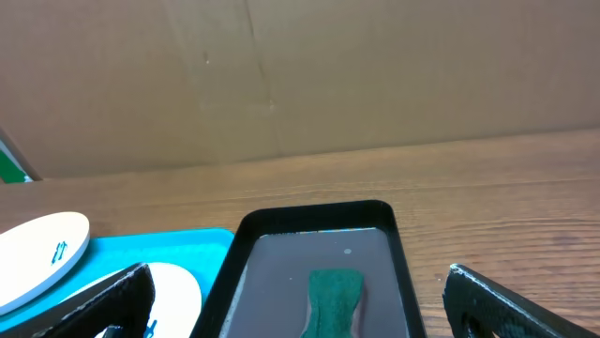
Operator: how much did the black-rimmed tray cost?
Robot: can't tell from a photo
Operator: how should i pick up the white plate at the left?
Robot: grip the rim and keep it level
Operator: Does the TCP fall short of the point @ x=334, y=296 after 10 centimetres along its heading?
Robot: Yep
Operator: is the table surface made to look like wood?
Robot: yes, it has a brown wood-grain look.
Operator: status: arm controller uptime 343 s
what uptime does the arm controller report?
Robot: the arm controller reports an uptime of 343 s.
